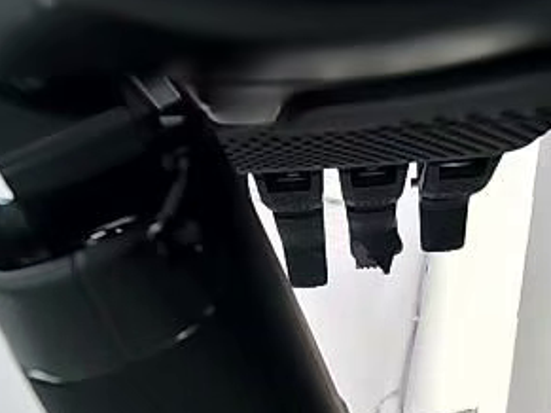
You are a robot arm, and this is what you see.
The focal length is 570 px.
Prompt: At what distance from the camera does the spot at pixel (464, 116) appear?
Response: The spot at pixel (464, 116) sits about 7.6 centimeters away.

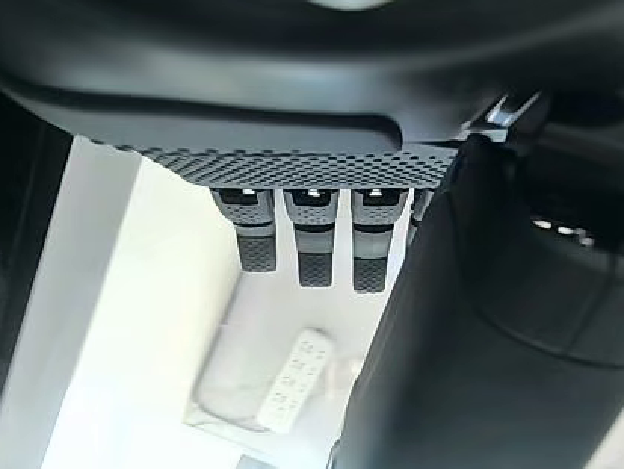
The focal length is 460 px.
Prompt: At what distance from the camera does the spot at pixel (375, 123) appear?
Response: The spot at pixel (375, 123) sits about 6.9 centimeters away.

